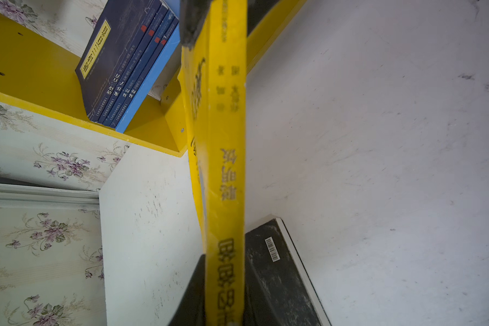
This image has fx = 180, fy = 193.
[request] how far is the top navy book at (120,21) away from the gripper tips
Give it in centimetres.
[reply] around 32.6 centimetres
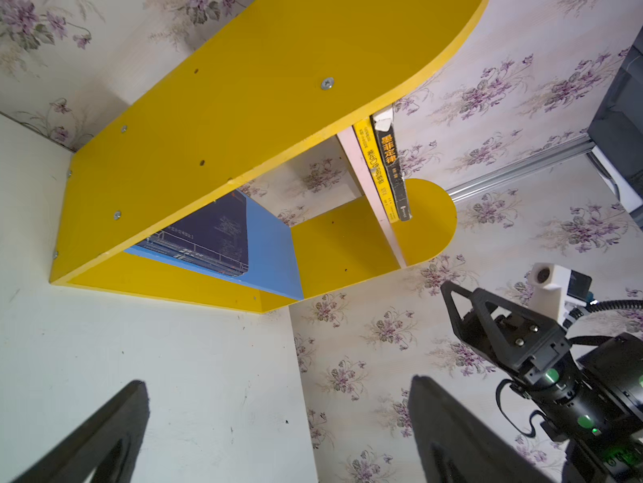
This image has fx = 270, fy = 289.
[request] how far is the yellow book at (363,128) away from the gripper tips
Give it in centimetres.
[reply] around 18.9 centimetres
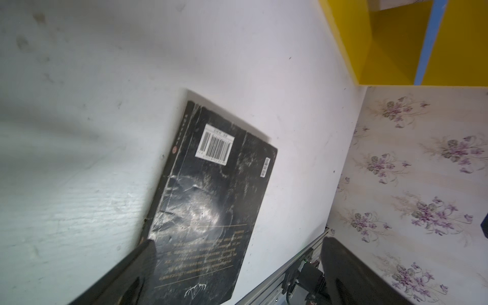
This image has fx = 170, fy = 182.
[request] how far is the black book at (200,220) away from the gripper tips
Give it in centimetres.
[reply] around 9.0 centimetres
